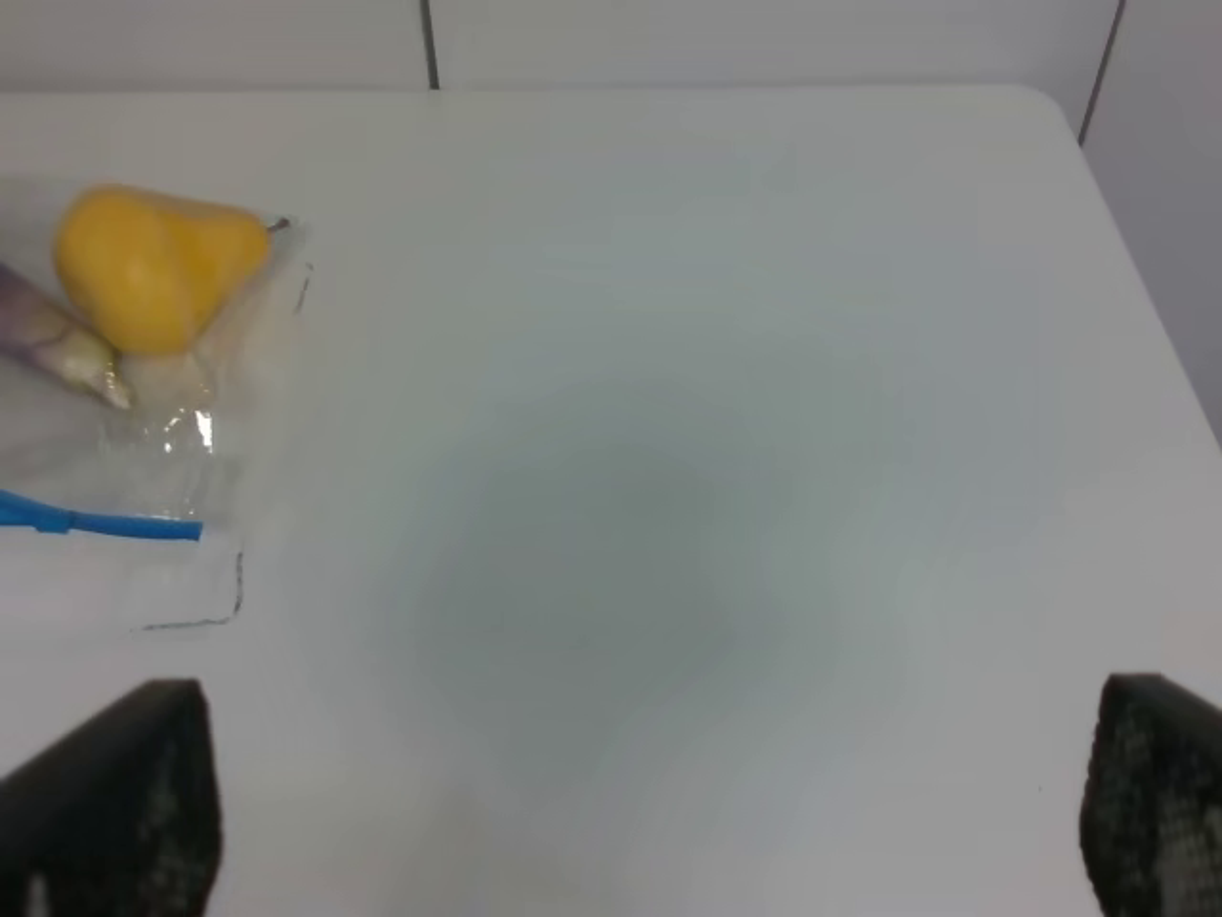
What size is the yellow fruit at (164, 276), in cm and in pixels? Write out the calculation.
Physical size: about 7.7 cm
Opposite edges: (55, 255), (233, 290)
Apparent size = sqrt((233 - 55)^2 + (290 - 255)^2) = 181 px
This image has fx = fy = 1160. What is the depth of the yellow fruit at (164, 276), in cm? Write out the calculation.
Depth = focal length * physical size / apparent size = 1160 * 7.7 / 181 = 49.3 cm
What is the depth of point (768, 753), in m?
0.413
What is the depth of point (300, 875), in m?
0.382
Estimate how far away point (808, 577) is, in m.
0.463
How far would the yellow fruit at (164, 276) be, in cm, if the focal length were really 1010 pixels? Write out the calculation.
Depth = focal length * physical size / apparent size = 1010 * 7.7 / 181 = 43.0 cm
